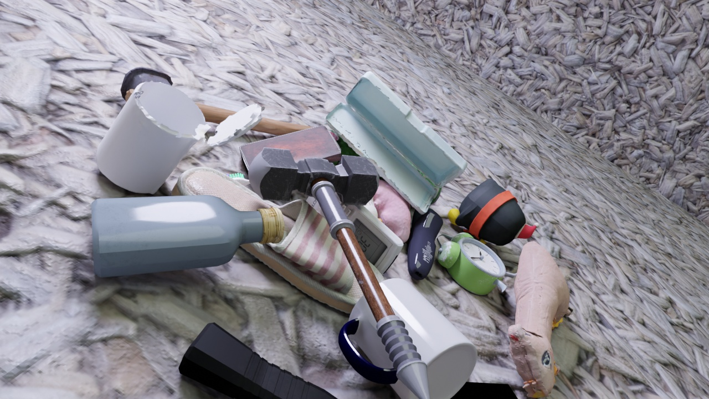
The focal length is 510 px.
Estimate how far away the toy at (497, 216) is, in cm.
84.6
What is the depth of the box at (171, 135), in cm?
51.2
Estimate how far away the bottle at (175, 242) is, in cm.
45.6
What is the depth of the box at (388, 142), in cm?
72.2
